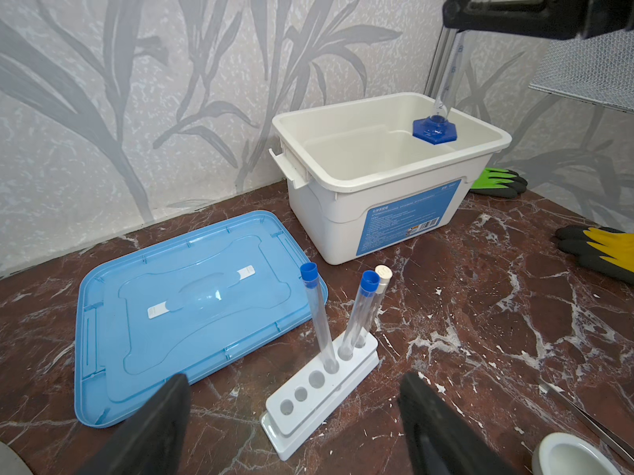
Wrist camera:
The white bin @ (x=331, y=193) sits 0.35 m from the camera.
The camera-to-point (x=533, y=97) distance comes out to 0.65 m.
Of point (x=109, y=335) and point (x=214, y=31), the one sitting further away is point (x=214, y=31).
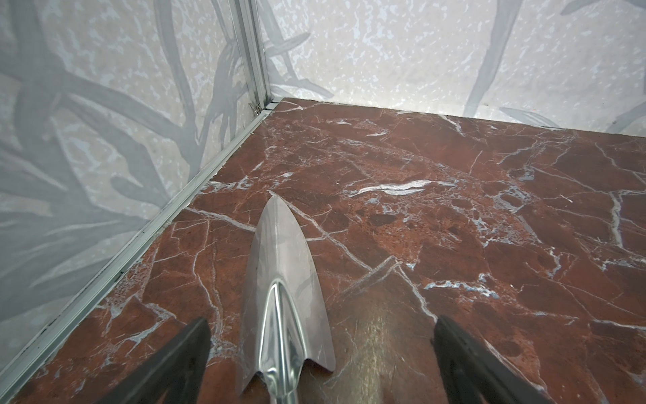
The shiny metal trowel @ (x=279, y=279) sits 0.16 m from the camera.
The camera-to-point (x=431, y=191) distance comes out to 0.25 m.
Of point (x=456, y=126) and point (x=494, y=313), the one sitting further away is point (x=456, y=126).
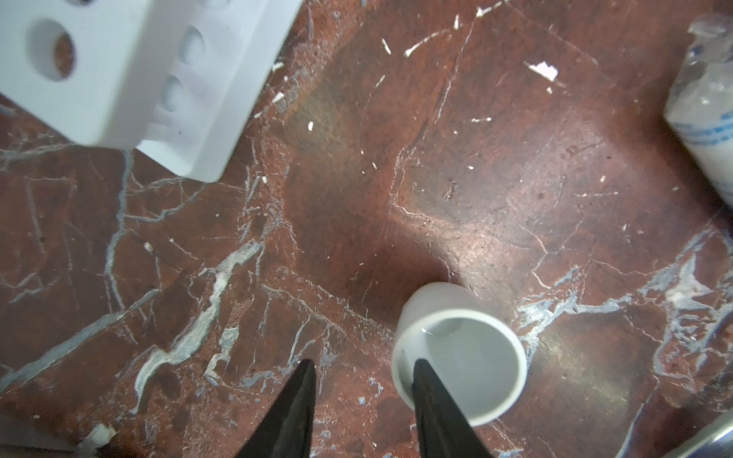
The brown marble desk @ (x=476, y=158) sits 0.11 m from the camera.
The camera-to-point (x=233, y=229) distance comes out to 0.12 m.
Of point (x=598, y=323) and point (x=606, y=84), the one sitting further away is point (x=598, y=323).
